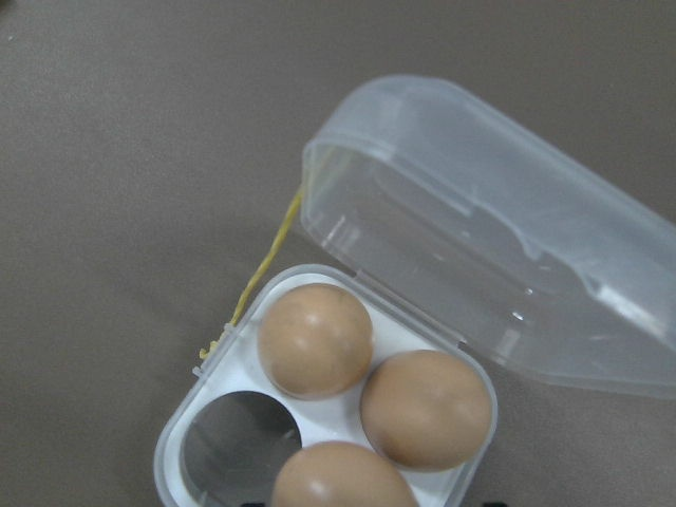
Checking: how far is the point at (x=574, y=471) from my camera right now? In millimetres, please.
Close to 217 mm.
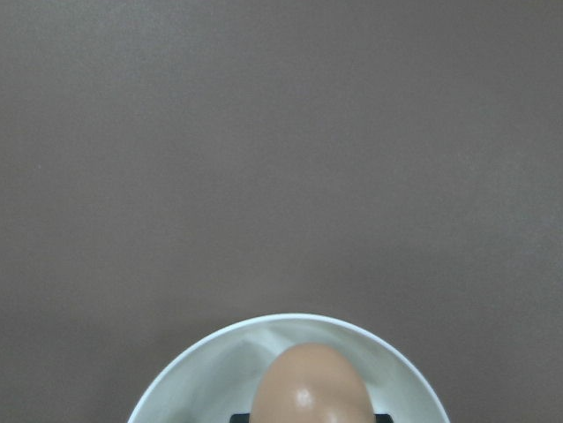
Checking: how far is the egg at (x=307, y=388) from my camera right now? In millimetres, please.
Close to 128 mm.
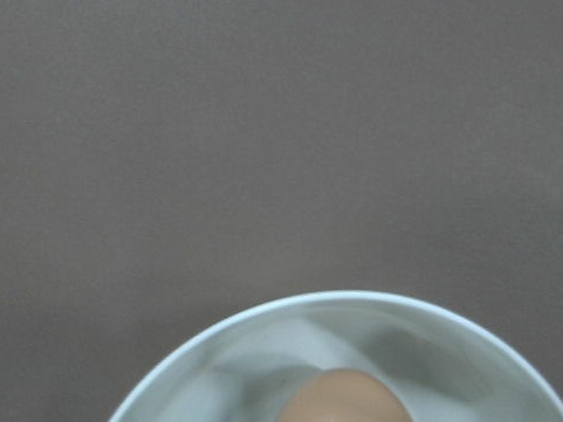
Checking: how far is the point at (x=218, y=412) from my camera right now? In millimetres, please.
Close to 157 mm.
